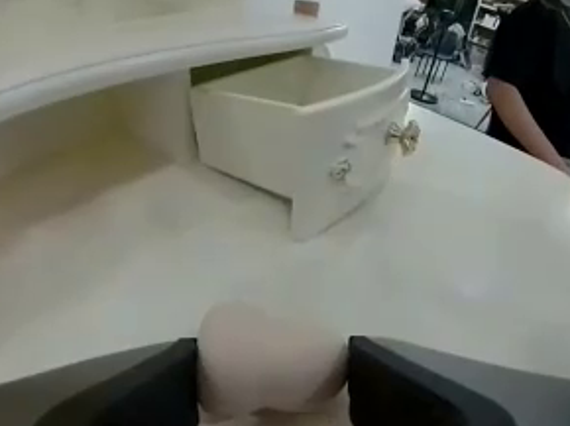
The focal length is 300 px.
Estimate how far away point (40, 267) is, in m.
0.137
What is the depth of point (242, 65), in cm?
21.1
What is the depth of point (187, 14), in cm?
24.1
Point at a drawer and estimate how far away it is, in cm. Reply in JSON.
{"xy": [307, 130], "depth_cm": 14.1}
